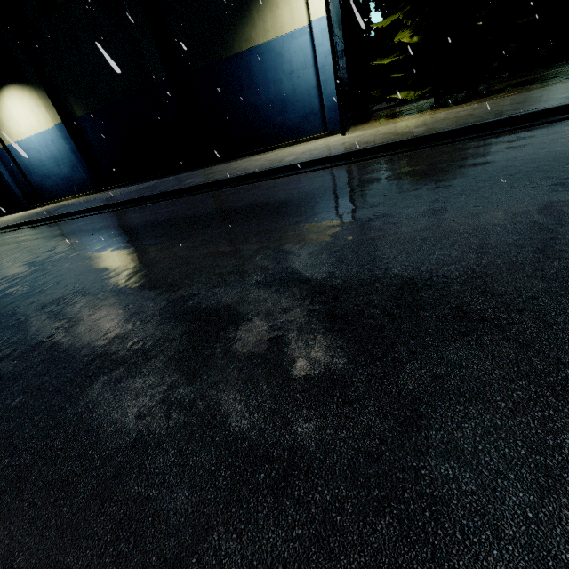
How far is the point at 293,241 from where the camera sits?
4.30 metres

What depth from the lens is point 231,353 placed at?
246 centimetres

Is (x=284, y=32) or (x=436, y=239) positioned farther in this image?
(x=284, y=32)

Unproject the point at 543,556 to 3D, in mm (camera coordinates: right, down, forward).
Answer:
(962, 1011, 1056)

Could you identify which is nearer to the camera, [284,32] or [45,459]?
[45,459]

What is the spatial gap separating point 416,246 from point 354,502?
8.83 ft

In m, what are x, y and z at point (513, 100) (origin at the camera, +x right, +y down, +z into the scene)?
(7.79, -6.28, 9.68)

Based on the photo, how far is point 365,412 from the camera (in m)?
1.70

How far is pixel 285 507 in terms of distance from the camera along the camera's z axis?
139 centimetres

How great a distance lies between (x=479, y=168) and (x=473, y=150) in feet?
5.25

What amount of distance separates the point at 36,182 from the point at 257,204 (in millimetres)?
29508

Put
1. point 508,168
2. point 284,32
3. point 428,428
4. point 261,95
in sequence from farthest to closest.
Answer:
point 261,95
point 284,32
point 508,168
point 428,428

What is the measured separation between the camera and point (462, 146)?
22.6 feet

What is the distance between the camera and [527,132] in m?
6.48

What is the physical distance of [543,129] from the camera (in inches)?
252

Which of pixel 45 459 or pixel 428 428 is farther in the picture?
pixel 45 459

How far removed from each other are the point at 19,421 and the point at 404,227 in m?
4.49

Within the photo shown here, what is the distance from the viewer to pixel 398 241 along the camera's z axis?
3.48 meters

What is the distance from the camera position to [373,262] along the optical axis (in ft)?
10.5

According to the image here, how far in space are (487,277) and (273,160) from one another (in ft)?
34.8

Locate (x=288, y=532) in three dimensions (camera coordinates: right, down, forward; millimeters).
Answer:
(18, 1134, 1303)

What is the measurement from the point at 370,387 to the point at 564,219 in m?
2.99

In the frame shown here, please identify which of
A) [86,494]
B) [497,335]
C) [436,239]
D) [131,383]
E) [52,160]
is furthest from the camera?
[52,160]
